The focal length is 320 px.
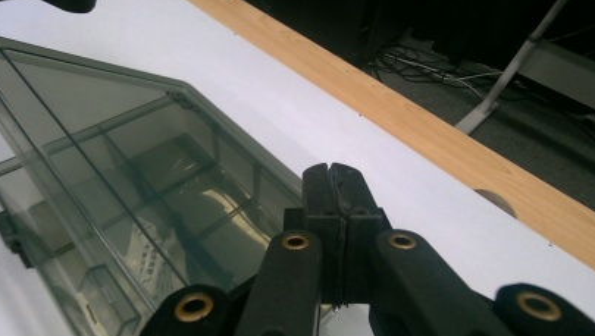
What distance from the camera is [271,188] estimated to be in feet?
0.792

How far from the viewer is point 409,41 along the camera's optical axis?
6.197 feet

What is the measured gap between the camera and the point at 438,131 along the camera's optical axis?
364 millimetres

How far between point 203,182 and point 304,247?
0.626ft

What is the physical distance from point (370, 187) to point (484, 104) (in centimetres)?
146.7

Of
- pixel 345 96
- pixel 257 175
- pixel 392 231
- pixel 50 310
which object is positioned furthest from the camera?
pixel 345 96

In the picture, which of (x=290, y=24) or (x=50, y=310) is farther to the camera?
(x=290, y=24)

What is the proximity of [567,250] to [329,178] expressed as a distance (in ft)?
0.982

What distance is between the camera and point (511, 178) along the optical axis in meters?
0.330

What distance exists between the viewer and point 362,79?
412 millimetres

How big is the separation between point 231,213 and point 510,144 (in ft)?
5.062

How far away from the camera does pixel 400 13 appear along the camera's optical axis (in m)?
1.580

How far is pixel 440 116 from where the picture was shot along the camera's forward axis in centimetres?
147.4

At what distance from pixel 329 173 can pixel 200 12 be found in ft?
1.357

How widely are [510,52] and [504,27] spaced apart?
0.455 feet

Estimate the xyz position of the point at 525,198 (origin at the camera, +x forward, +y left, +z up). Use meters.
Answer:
(0.314, -0.228, -0.031)

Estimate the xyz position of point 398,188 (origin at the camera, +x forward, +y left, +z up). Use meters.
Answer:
(0.275, -0.088, -0.018)

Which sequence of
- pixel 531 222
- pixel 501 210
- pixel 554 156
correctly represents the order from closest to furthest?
pixel 501 210
pixel 531 222
pixel 554 156

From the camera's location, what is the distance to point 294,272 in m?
0.062

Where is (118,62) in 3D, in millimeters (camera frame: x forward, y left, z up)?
(338, 189, 112)

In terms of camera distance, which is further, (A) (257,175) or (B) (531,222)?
(B) (531,222)

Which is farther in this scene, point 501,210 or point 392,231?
point 501,210

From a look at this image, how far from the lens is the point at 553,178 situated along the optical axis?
1295 mm
